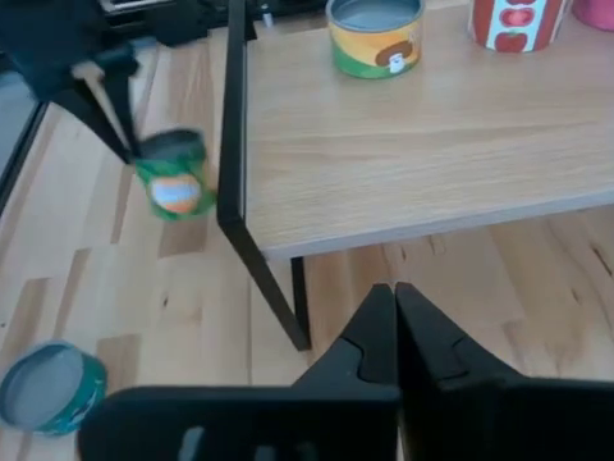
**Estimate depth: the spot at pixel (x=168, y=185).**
351 millimetres

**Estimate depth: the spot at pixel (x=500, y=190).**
214 millimetres

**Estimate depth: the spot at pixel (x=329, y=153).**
249 millimetres

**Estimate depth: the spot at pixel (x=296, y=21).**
623 millimetres

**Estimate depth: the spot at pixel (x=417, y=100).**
264 millimetres

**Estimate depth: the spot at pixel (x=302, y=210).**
227 millimetres

